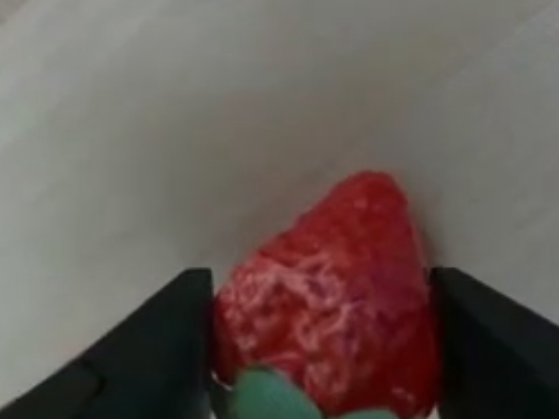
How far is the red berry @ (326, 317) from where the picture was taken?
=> Seen from the camera, the red berry @ (326, 317) lies at a depth of 9.5 cm.
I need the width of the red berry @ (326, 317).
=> The physical width of the red berry @ (326, 317) comes out to 2.8 cm.
